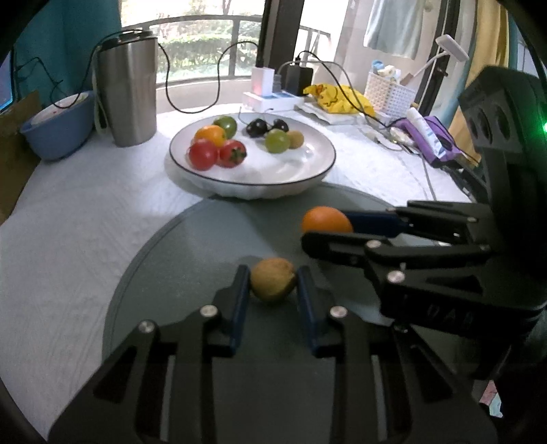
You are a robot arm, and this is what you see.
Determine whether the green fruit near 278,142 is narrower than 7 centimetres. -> yes
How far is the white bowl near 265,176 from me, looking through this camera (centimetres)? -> ~20.5 centimetres
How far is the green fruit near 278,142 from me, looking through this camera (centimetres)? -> ~22.3 centimetres
